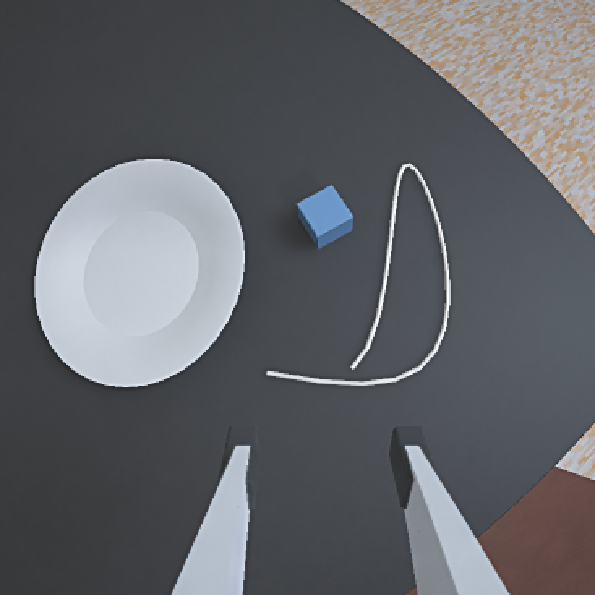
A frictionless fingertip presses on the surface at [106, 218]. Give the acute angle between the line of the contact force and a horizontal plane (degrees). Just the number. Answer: 67
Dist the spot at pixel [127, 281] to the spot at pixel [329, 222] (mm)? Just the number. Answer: 159
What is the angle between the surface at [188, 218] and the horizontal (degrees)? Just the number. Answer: 24
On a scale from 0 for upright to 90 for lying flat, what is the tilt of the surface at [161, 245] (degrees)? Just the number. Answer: 90
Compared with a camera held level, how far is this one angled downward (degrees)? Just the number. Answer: 78
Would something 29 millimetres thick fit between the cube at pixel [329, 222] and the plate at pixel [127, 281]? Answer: yes
